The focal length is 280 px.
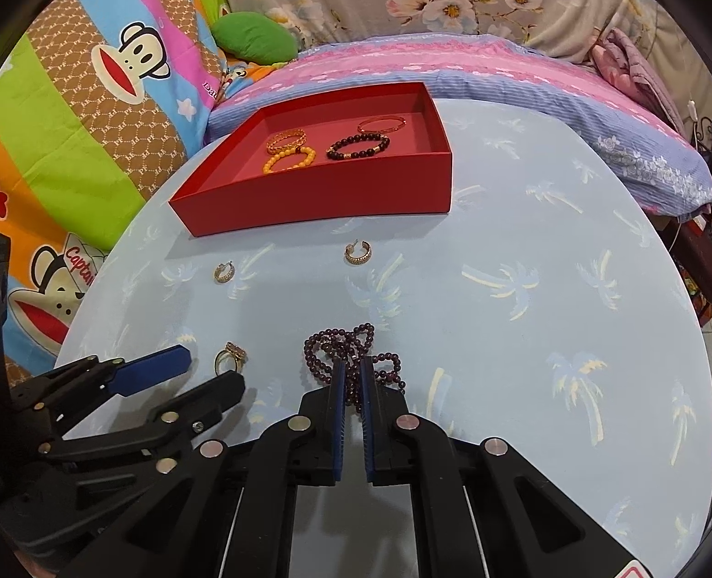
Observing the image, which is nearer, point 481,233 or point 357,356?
point 357,356

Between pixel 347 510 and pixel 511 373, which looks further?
pixel 511 373

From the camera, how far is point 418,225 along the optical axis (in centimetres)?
19.8

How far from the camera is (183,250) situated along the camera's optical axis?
244 millimetres

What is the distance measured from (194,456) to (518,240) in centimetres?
21.0

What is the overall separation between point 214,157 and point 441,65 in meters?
0.487

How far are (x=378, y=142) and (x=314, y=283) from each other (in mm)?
201

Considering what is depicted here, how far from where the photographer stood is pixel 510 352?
0.131 m

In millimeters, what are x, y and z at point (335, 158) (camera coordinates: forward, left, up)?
(277, 21, 138)

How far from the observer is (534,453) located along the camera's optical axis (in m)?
0.098

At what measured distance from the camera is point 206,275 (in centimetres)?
21.3

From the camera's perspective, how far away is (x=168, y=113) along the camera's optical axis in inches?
14.71

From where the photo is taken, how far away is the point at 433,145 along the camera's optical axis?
0.248m

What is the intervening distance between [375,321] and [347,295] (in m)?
0.026

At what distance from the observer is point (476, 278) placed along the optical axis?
0.533 ft

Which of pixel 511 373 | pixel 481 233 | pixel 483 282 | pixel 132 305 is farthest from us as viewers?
pixel 132 305

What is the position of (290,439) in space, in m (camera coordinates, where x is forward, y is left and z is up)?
(0.069, 0.018, -0.041)

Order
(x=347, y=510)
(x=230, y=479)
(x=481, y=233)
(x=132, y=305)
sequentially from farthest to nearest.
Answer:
1. (x=132, y=305)
2. (x=481, y=233)
3. (x=347, y=510)
4. (x=230, y=479)

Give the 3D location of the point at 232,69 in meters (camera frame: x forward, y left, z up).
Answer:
(0.624, 0.382, 0.690)

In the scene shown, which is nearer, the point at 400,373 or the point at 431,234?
the point at 400,373

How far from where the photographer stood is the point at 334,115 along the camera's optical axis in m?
0.352

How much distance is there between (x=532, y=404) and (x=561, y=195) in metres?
0.187

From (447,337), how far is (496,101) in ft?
1.506
